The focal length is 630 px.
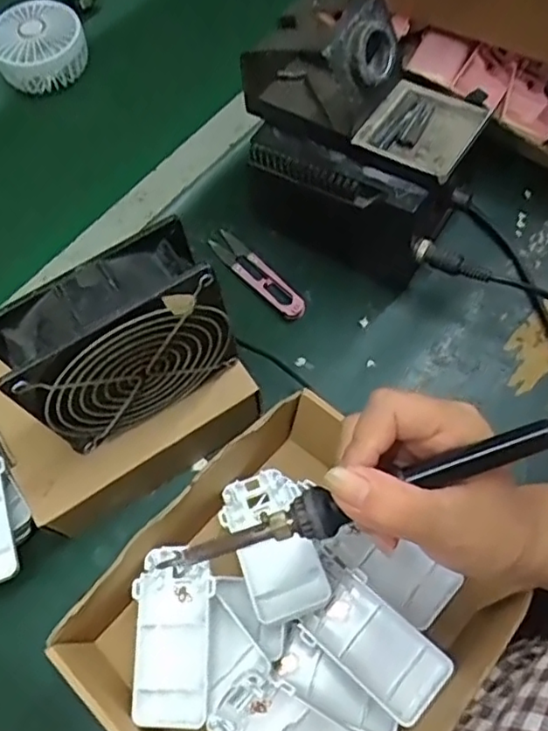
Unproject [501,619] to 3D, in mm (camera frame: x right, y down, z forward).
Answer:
(129, 144, 359)

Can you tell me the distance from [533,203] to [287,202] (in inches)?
8.16

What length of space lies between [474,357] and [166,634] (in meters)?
0.287

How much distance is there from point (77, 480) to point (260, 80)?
30.9cm

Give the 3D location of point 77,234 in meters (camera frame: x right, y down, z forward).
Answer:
(-0.170, -0.113, 0.539)

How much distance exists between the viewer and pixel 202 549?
289 millimetres

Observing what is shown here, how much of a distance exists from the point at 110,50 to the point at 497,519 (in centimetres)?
56.8

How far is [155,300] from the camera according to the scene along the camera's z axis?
308 mm

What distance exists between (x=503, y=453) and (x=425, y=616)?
158mm

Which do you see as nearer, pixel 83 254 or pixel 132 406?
pixel 132 406

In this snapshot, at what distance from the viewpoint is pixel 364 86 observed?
41.7 centimetres

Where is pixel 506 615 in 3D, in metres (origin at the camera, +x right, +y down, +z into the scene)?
(0.130, 0.140, 0.355)

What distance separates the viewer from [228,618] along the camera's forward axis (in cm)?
36.9

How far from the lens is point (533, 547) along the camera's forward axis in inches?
11.77

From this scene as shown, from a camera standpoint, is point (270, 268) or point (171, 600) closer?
point (171, 600)

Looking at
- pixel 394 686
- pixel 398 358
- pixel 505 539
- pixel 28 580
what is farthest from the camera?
pixel 398 358

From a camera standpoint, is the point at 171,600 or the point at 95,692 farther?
the point at 171,600

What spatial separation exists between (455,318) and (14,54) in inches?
18.72

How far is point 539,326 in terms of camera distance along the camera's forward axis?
48.0 cm

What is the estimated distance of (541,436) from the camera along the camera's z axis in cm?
27.2

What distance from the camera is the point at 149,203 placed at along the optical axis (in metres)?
0.551

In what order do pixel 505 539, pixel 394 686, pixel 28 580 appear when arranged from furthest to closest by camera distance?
pixel 28 580
pixel 394 686
pixel 505 539

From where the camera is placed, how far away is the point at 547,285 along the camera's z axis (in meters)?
0.502
